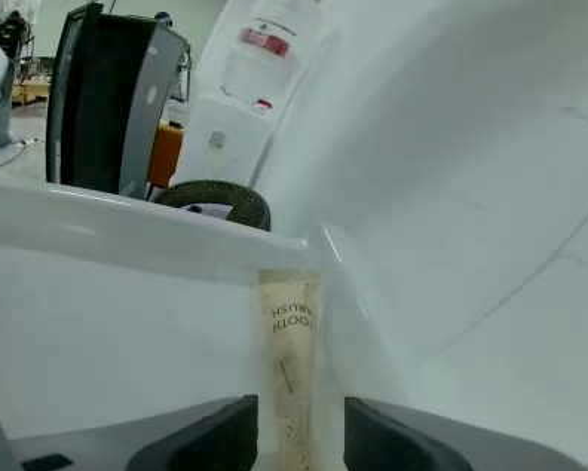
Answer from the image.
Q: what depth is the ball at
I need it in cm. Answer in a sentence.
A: There isn't a ball in this view.
Q: The point at [153, 100] closer than the point at [466, 275]? (Y/N)
A: N
Q: Camera distance of the packet? I need it in cm. Tell me briefly.
A: Somewhere near 10.7 centimetres.
Q: Compare the depth of the point at [423, 314] and the point at [361, 152]; which is closer to the camera? Tell me briefly.
A: Looks like the point at [423, 314].
